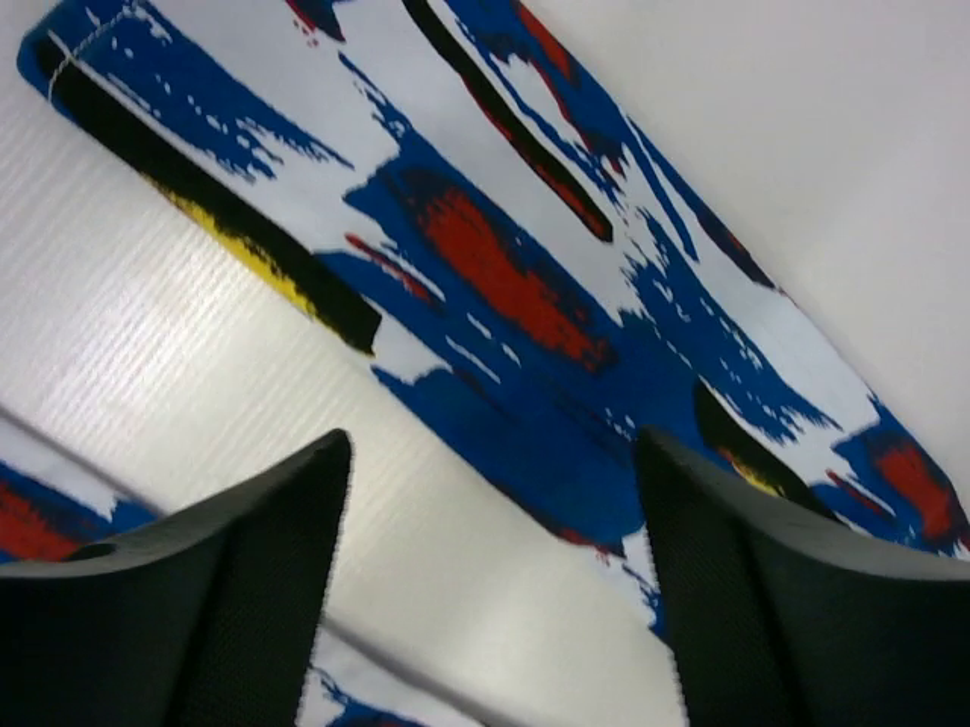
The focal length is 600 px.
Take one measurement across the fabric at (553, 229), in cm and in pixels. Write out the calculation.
Physical size ≈ 15.9 cm
Edges: (403, 402), (640, 130)
Apparent size = √((640 - 403)² + (402 - 130)²) = 361 px
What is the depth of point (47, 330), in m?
0.224
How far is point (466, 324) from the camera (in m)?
0.262
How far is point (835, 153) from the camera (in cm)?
29.5
